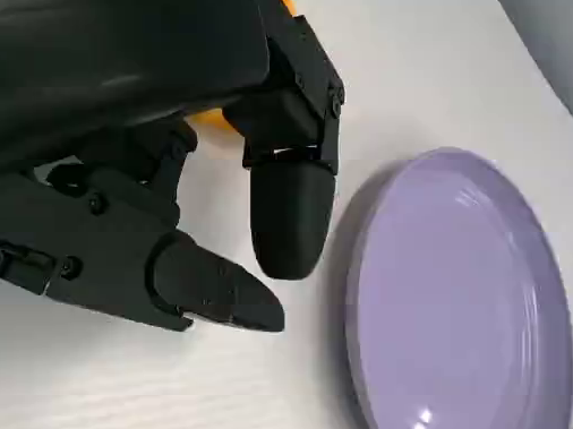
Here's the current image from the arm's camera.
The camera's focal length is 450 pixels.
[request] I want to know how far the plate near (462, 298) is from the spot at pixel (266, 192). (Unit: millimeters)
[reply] That's roughly 188 mm.
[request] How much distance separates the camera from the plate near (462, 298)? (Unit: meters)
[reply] Approximately 0.274 m.
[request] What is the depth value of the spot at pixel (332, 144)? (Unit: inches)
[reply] Roughly 5.3 in from the viewpoint.
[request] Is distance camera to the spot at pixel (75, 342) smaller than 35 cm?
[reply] yes
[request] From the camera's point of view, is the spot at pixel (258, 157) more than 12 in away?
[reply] no
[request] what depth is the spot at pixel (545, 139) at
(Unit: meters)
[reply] Depth: 0.388 m.
